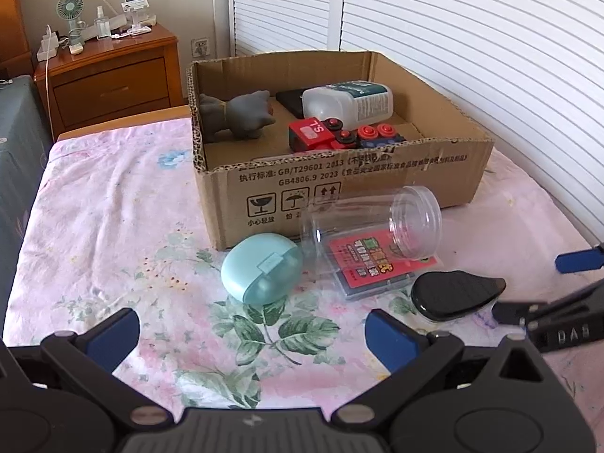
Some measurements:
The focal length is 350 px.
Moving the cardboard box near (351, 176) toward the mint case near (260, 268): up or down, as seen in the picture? down
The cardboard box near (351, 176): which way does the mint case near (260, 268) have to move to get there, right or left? right
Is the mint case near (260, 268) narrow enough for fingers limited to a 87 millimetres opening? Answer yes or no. yes
